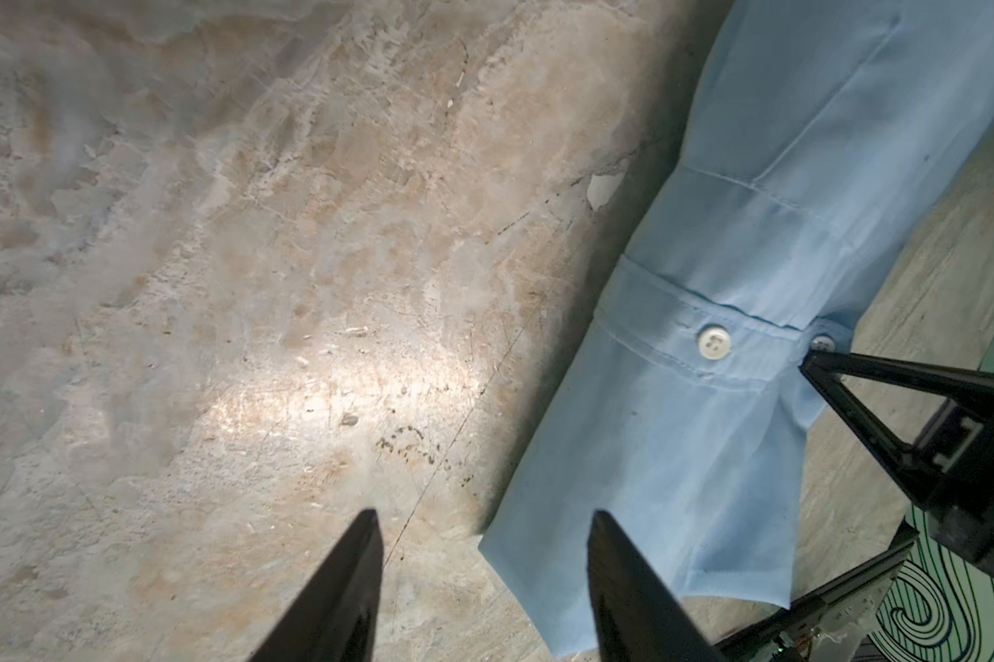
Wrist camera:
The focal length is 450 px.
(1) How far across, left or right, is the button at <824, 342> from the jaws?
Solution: Roughly 19.6 cm right for the button at <824, 342>.
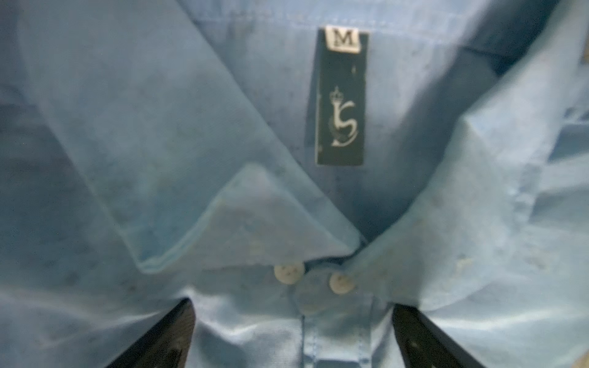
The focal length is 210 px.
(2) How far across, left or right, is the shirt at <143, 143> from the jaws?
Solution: Roughly 5.2 cm left for the shirt at <143, 143>.
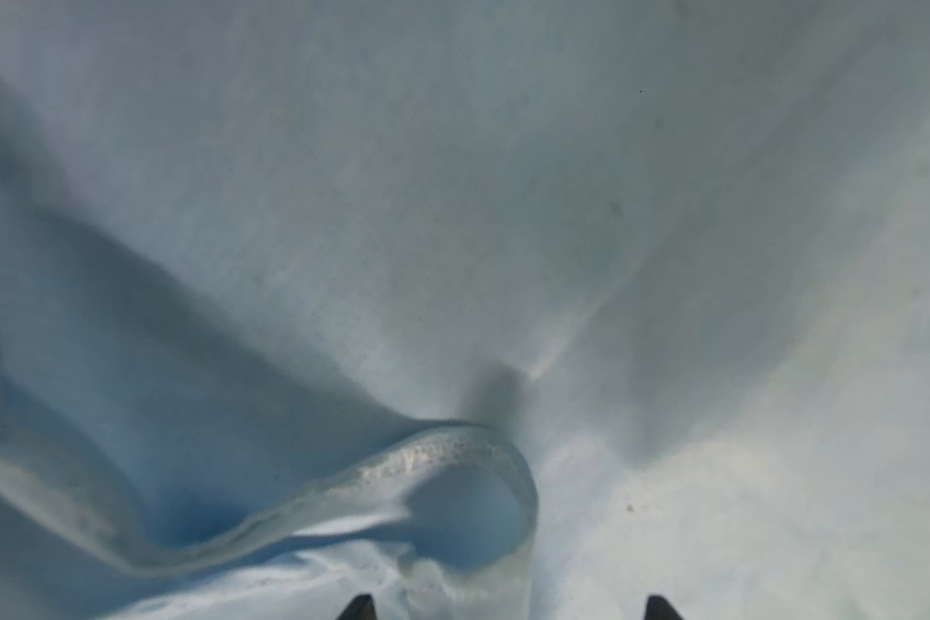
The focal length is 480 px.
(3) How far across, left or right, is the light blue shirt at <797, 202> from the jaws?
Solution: Roughly 6.3 cm right for the light blue shirt at <797, 202>.
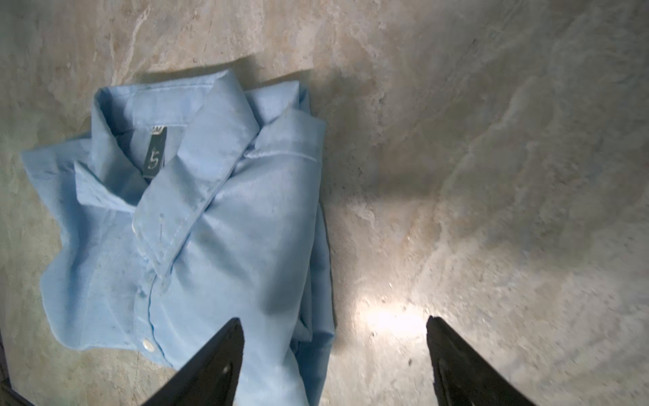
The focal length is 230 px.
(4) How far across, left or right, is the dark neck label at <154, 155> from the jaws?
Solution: Roughly 13.6 cm left for the dark neck label at <154, 155>.
